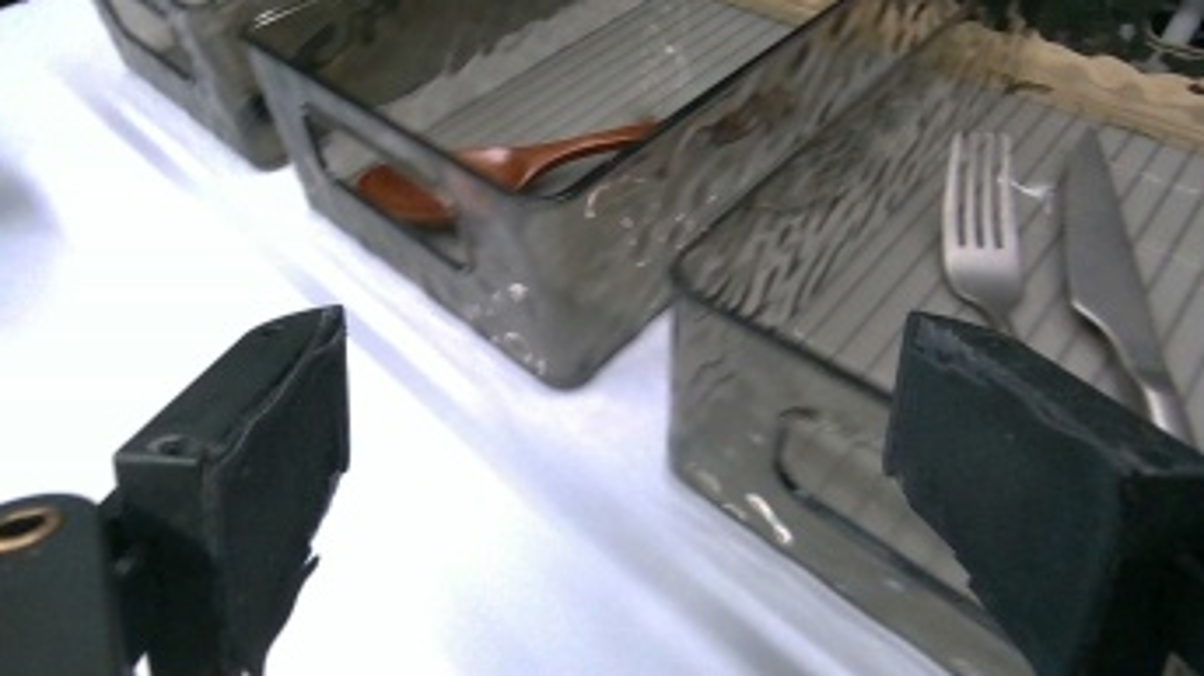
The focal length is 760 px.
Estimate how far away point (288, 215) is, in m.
0.309
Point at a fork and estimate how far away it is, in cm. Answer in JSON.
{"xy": [981, 257], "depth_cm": 25.3}
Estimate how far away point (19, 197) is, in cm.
33.9
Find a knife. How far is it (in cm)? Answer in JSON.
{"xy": [1107, 295], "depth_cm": 23.9}
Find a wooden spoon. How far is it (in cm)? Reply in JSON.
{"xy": [544, 155], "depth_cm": 29.7}
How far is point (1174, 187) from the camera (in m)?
0.276
